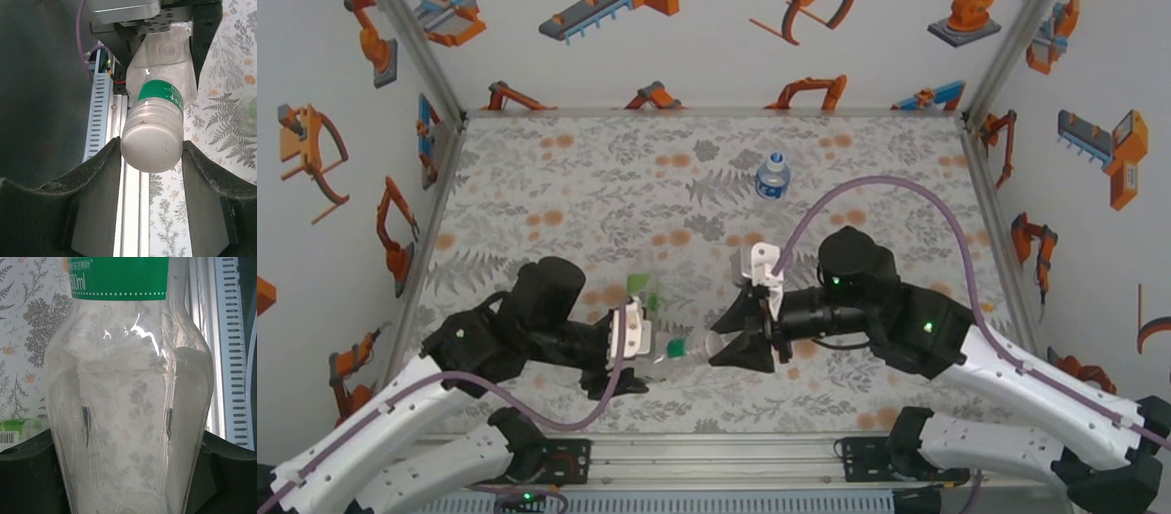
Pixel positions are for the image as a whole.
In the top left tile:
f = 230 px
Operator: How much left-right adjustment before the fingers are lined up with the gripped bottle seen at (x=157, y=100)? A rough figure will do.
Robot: That's 3 millimeters to the right.
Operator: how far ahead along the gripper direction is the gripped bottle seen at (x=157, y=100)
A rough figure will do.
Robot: About 28 millimeters along the axis.
